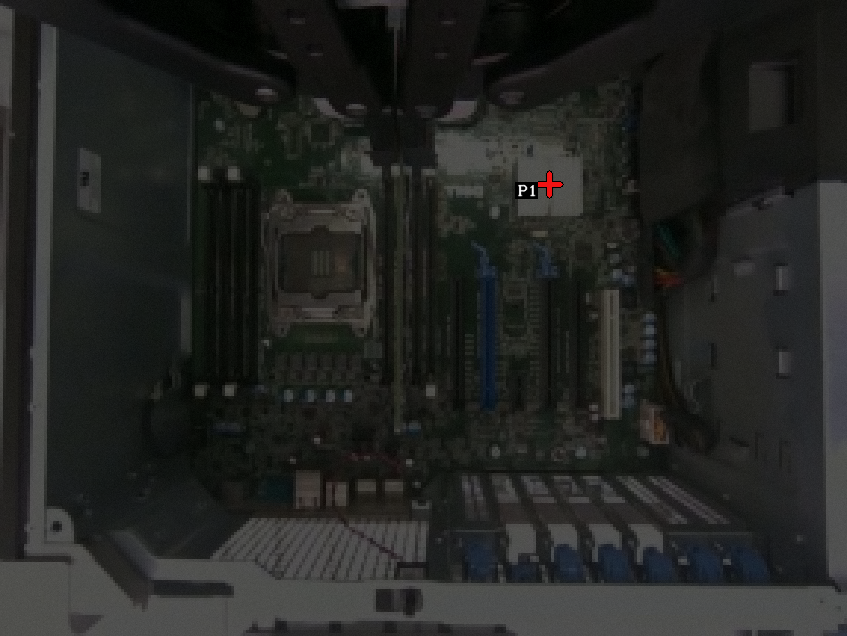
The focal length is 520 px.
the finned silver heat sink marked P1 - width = 4.5 cm
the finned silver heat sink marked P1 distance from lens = 35.6 cm
